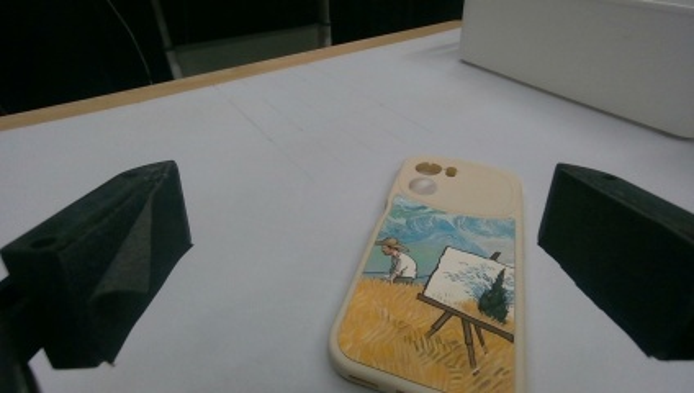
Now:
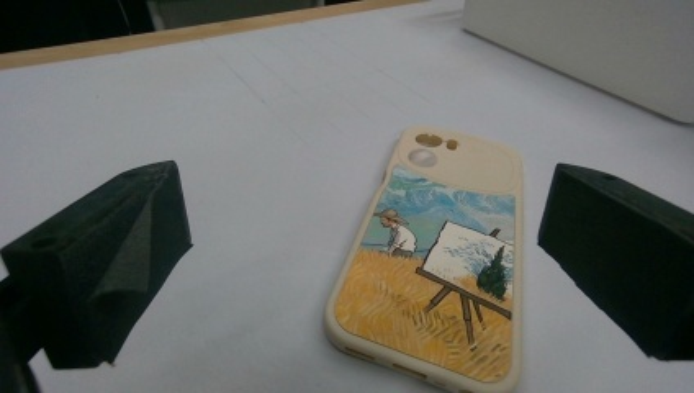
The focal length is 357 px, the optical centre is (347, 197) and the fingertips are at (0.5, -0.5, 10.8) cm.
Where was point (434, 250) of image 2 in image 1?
[434, 276]
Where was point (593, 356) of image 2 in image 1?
[601, 378]
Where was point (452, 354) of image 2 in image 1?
[454, 379]
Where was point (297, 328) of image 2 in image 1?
[302, 357]
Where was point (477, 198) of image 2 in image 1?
[477, 223]
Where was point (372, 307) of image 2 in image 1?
[374, 334]
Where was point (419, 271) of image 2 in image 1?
[421, 297]
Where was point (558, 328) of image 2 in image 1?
[564, 350]
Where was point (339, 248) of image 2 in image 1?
[342, 277]
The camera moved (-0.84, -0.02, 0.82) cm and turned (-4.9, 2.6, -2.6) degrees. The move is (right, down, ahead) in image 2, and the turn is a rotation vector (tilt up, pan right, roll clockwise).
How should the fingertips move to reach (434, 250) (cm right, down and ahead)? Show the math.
Match in image 1: (434, 276)
Lens distortion: small
With the camera's turn undone = (434, 276) rotated by (4.9, -2.6, 2.6) degrees = (413, 247)
Shift in x = 413 - 434 = -21 px
Pixels from centre = 413 - 347 = 66 px
Depth = (focal length * move right - pixels from centre * move ahead) / shift = (357 * (-0.84) - 66 * 0.82) / (-21) = (-299.88 - 54.12) / (-21) = -354 / (-21) = 16.9 cm
Right of the camera = (x - centre x) * depth / focal length = (434 - 347) * 16.9 / 357 = 4.1 cm
Down from the camera = (y - centre y) * depth / focal length = (250 - 197) * 16.9 / 357 = 2.5 cm
Offset = (right, down, depth) - fingertips = (4.1, 2.5, 16.9) - (0.5, -0.5, 10.8) = (3.6, 3.0, 6.1) cm
Between the fingers? no
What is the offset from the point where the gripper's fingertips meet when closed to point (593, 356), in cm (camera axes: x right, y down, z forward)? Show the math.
Match in image 1: (601, 378)
Lens distortion: small
With the camera's turn undone = (601, 378) rotated by (4.9, -2.6, 2.6) degrees = (561, 347)
Shift in x = 561 - 593 = -32 px
Pixels from centre = 561 - 347 = 214 px
Depth = (focal length * move right - pixels from centre * move ahead) / shift = (357 * (-0.84) - 214 * 0.82) / (-32) = (-299.88 - 175.48) / (-32) = -475.36 / (-32) = 14.9 cm
Right of the camera = (x - centre x) * depth / focal length = (593 - 347) * 14.9 / 357 = 10.3 cm
Down from the camera = (y - centre y) * depth / focal length = (356 - 197) * 14.9 / 357 = 6.6 cm
Offset = (right, down, depth) - fingertips = (10.3, 6.6, 14.9) - (0.5, -0.5, 10.8) = (9.8, 7.1, 4.1) cm
Between the fingers? no
